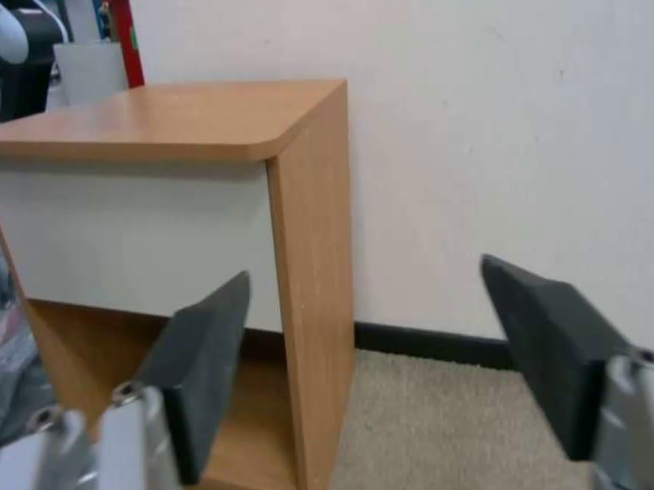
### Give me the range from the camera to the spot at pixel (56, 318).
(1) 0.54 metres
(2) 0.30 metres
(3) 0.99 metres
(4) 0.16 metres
1

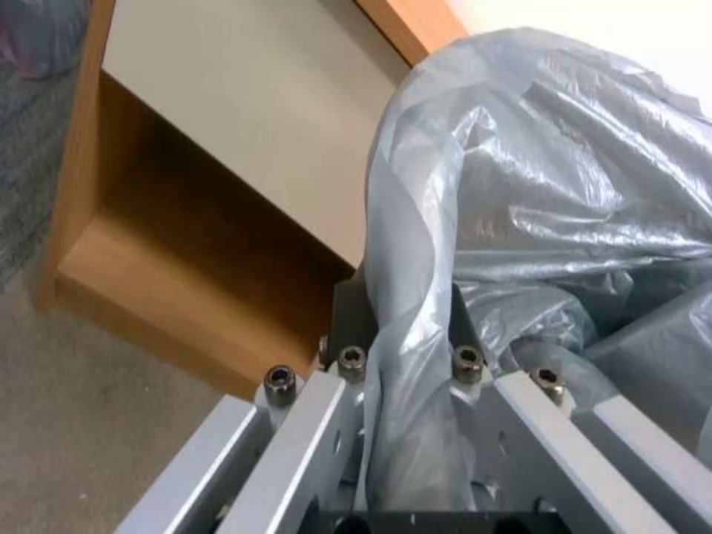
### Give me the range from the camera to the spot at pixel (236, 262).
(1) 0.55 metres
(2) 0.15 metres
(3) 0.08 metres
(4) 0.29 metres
1

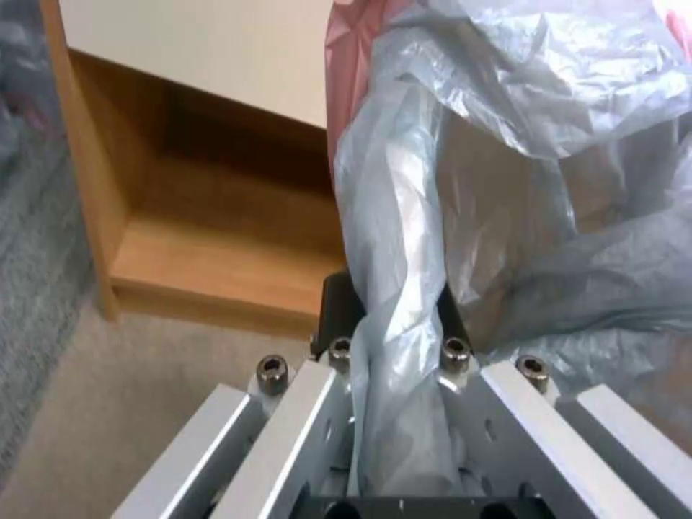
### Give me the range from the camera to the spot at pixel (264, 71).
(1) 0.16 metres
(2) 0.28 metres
2

